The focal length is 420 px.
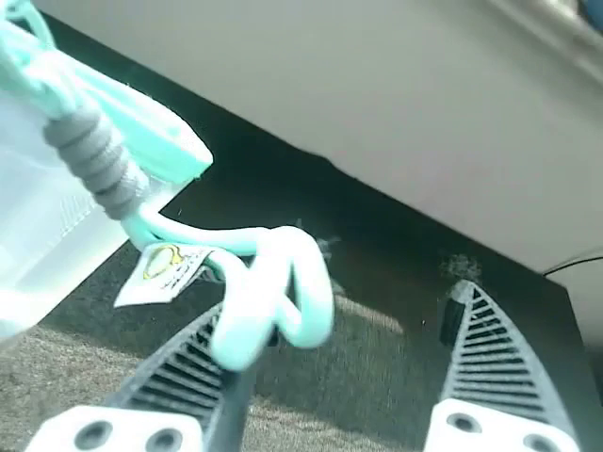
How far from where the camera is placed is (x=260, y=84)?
43.4 centimetres

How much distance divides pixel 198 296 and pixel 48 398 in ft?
0.377

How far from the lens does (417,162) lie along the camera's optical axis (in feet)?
1.625

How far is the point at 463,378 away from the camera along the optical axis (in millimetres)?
90

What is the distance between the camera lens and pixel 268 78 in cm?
42.8

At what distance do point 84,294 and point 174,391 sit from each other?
24.7 centimetres

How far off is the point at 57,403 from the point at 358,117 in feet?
1.181

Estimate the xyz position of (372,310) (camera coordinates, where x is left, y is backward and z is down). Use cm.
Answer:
(-5.7, -40.9, 8.1)

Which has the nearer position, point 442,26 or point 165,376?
point 165,376

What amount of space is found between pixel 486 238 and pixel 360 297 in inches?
10.07

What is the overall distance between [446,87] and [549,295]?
13.58 inches

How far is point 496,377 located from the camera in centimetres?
8.9

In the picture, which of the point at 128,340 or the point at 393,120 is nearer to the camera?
the point at 128,340

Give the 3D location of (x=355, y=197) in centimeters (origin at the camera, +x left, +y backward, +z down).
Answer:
(-4.9, -48.9, -3.4)

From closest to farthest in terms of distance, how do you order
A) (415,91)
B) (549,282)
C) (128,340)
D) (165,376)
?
(165,376) < (128,340) < (415,91) < (549,282)

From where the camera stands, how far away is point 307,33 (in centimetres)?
38.9

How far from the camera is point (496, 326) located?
0.104 metres

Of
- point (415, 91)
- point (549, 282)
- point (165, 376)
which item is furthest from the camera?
point (549, 282)

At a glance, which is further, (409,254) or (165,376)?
(409,254)

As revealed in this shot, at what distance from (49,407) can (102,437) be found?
0.749 ft

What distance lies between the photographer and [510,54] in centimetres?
38.4

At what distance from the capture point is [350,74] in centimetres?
41.6

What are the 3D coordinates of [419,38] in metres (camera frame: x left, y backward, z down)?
(-0.095, -0.383, -0.169)
